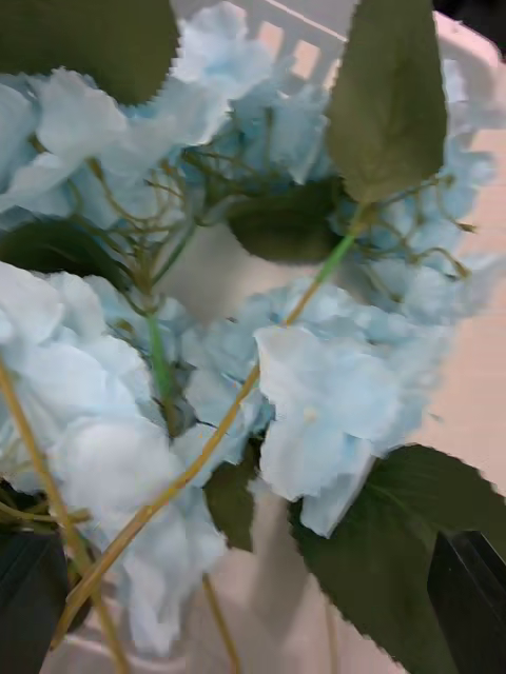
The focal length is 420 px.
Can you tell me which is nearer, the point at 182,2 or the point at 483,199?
the point at 182,2

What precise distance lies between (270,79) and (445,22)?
116mm

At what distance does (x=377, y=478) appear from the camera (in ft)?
0.634

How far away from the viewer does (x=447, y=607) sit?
94 millimetres

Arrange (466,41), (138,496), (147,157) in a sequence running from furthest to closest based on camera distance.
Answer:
(466,41), (147,157), (138,496)

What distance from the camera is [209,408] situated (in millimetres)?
218

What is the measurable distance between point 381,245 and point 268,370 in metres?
0.147

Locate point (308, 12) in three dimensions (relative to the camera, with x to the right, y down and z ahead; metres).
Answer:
(0.034, -0.191, 0.239)

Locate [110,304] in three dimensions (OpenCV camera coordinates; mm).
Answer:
(-65, -15, 192)

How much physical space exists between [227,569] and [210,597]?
20 millimetres

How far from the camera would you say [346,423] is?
16.4cm

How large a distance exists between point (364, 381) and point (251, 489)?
14.0 centimetres

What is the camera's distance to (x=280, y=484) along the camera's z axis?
6.38 inches

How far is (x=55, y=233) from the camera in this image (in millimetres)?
192

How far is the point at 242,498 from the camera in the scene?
0.261 metres

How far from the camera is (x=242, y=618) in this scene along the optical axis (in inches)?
10.45

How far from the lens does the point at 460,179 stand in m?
0.247

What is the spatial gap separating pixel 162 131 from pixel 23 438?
128 millimetres

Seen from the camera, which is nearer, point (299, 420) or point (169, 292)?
point (299, 420)

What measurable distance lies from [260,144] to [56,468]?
7.66 inches

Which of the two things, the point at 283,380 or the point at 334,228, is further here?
the point at 334,228

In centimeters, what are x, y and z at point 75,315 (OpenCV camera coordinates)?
(-6.8, -0.9, 16.1)

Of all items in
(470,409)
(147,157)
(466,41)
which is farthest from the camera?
(470,409)
